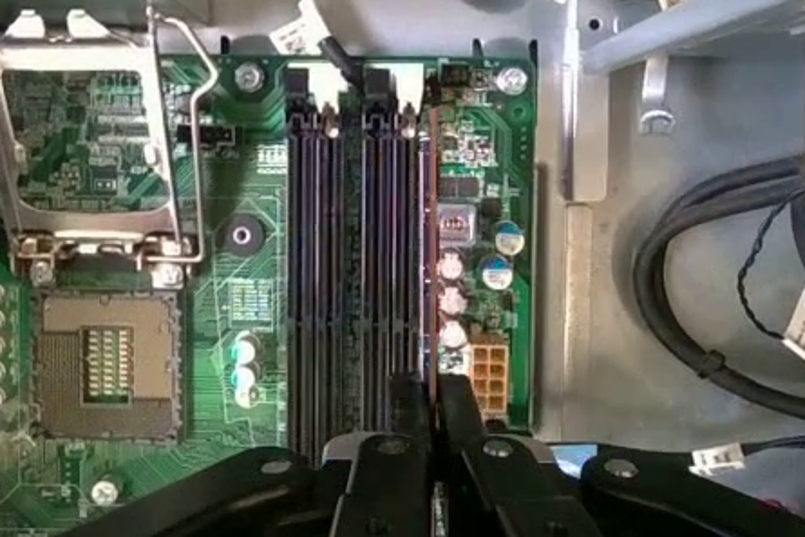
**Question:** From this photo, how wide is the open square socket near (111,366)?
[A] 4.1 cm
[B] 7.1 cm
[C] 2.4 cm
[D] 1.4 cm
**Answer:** A

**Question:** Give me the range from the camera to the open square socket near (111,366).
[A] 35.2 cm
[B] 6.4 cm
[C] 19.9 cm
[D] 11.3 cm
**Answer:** C

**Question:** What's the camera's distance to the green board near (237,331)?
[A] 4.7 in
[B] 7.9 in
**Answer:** B

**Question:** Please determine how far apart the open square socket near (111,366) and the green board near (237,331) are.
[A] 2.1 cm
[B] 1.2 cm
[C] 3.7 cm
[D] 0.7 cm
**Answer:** C

